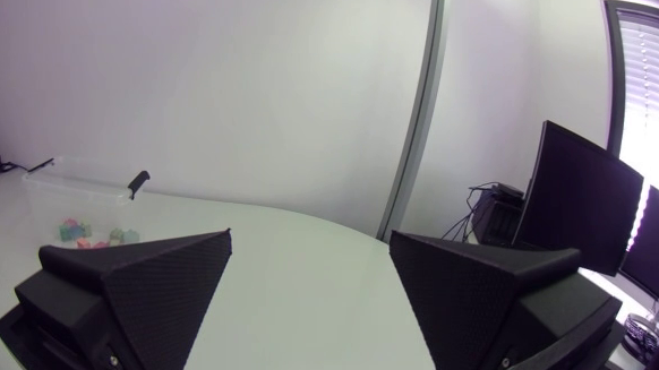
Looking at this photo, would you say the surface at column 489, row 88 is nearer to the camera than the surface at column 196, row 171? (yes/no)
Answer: No.
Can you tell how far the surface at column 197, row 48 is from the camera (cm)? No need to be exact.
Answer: 64 centimeters.
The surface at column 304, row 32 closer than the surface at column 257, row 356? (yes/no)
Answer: No.
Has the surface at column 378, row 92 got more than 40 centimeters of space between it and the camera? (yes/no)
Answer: Yes.
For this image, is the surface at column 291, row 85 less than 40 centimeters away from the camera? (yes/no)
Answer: No.
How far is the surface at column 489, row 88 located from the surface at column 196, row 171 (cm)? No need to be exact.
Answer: 144 centimeters.
